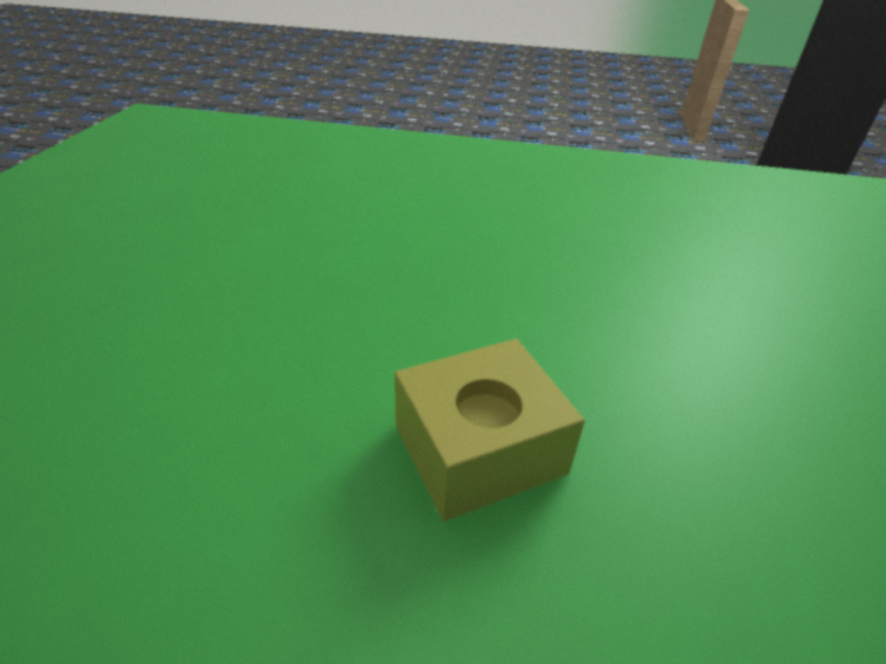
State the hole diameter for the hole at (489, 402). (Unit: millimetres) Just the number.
29
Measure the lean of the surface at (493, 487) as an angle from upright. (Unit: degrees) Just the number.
0
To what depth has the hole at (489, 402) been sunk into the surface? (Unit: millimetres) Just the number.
10
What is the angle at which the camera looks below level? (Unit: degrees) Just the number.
39
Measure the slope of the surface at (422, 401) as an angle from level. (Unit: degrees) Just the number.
1
